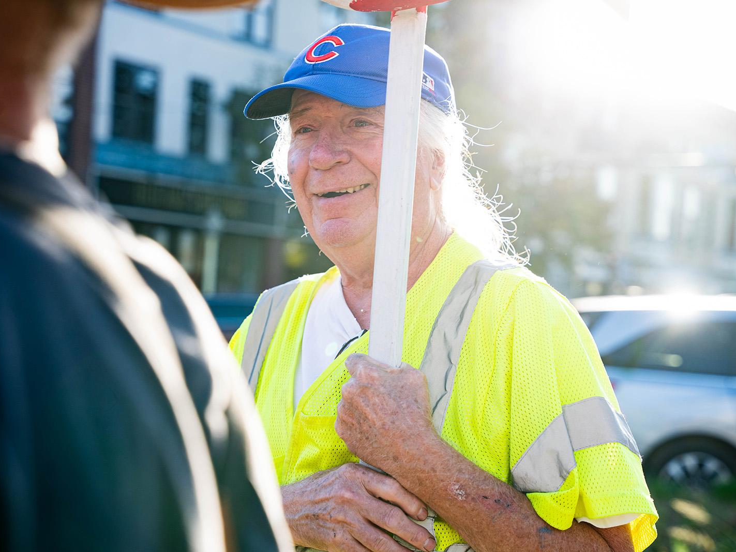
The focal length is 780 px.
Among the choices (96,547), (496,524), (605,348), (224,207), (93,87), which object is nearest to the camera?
(96,547)

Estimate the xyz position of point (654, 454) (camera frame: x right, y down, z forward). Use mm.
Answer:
(2266, 1418, 6175)

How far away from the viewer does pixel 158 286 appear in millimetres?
774

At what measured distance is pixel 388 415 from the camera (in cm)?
161

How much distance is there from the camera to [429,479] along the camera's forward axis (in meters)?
1.58

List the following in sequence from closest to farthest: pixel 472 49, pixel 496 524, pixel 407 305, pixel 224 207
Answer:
pixel 496 524 → pixel 407 305 → pixel 472 49 → pixel 224 207

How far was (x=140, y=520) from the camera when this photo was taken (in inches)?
25.5

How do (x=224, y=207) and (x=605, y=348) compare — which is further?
(x=224, y=207)

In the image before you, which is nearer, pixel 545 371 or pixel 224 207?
pixel 545 371

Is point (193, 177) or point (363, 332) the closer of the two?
point (363, 332)

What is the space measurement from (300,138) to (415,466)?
3.44ft

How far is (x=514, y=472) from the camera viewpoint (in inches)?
63.1

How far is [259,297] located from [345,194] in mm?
472

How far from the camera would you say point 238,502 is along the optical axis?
796 mm

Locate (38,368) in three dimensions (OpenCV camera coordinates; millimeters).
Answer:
(-259, 73, 616)

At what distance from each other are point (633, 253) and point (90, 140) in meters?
19.3

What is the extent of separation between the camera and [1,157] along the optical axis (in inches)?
26.0

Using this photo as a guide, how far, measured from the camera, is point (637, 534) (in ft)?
5.37

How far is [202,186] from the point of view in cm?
2044

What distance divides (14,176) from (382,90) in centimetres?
145

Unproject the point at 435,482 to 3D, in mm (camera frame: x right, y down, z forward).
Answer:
(136, 417, 1578)

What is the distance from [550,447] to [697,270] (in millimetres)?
31867

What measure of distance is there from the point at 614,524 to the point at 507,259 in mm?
744
